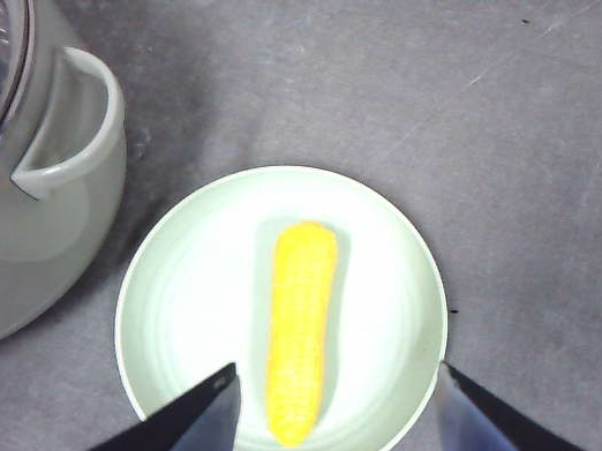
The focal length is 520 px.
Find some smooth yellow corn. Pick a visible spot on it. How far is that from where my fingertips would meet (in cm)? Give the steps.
Where the fingertips would meet: at (339, 375), depth: about 13.4 cm
Smooth yellow corn: at (306, 245), depth: about 31.6 cm
Forward = object depth - fingertip depth = 31.6 - 13.4 = 18.2 cm
Right of the fingertips: about -2.1 cm
Down from the fingertips: about -4.4 cm
Distance = sqrt(forward^2 + right^2 + down^2) = sqrt(18.2^2 + (-2.1)^2 + (-4.4)^2) = 18.8 cm
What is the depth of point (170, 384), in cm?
32.3
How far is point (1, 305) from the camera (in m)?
0.278
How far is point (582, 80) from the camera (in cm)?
40.2
